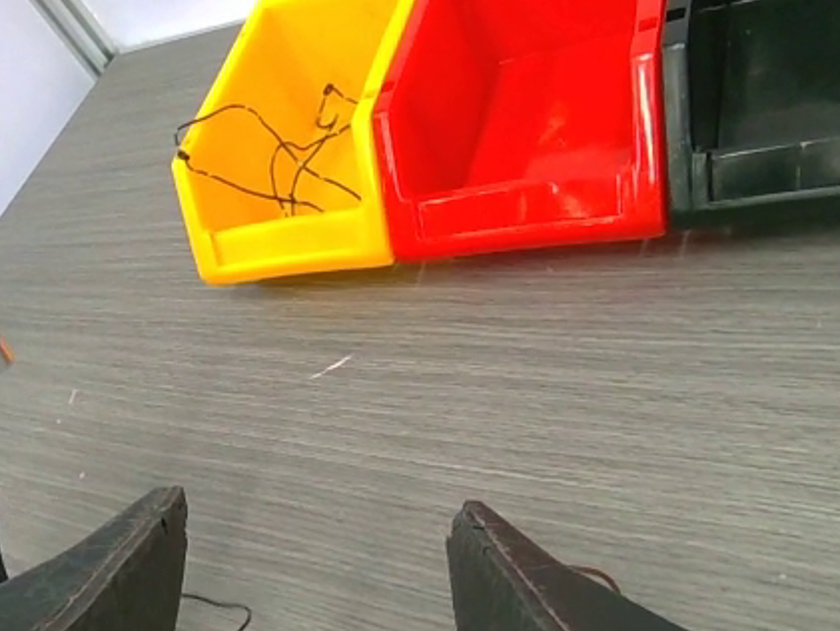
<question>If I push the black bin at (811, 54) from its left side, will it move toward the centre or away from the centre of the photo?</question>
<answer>away from the centre</answer>
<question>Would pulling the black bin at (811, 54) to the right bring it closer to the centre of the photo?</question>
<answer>no</answer>
